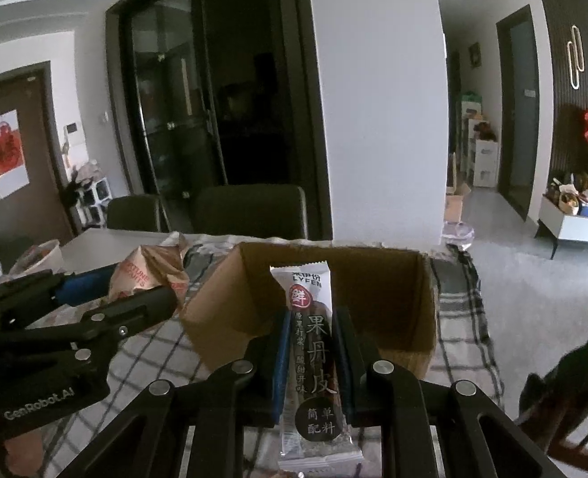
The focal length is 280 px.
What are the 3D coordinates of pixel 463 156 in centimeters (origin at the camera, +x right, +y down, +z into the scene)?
(217.8, -107.3, 296.9)

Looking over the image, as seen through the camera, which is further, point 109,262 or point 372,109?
point 372,109

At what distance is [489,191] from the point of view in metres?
2.63

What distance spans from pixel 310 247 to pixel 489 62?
3790 mm

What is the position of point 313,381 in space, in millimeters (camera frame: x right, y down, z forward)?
(7, 52, 90)

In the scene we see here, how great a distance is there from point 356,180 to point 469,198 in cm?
199.9

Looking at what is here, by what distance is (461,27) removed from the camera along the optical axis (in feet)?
8.07

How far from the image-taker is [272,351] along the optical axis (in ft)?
0.27

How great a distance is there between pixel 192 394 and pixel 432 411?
0.07 meters

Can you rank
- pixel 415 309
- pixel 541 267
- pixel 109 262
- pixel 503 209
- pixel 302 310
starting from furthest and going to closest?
pixel 503 209
pixel 541 267
pixel 109 262
pixel 415 309
pixel 302 310

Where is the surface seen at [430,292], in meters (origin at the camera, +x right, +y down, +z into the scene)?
(0.124, 0.049, 0.227)

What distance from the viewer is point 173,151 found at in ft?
5.68

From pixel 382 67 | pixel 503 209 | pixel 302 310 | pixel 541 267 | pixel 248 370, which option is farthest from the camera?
pixel 503 209

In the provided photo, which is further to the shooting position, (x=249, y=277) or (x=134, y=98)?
(x=134, y=98)

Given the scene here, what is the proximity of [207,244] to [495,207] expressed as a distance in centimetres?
277.8

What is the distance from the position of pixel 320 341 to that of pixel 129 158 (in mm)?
2193

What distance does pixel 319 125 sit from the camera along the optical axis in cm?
124.0

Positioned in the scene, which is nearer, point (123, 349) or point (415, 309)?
point (415, 309)

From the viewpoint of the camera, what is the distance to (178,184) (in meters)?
1.86

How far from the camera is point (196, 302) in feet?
0.88

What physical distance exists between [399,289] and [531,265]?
6.209 ft

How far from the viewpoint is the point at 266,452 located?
23.8cm

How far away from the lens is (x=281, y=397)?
70 mm
